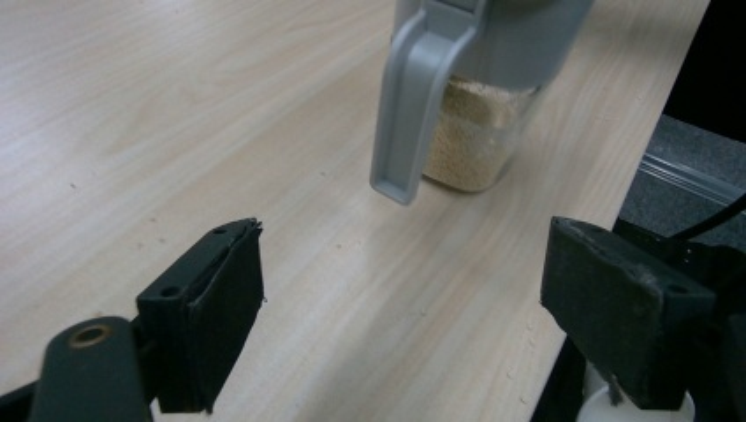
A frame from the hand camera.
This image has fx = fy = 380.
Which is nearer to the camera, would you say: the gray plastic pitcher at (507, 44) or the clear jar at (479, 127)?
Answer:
The gray plastic pitcher
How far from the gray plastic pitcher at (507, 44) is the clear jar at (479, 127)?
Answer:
4 cm
